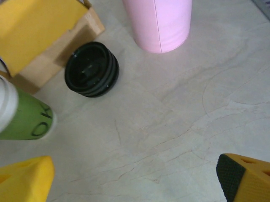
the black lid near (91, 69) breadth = 8.7cm.
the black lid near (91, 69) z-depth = 28.4cm.
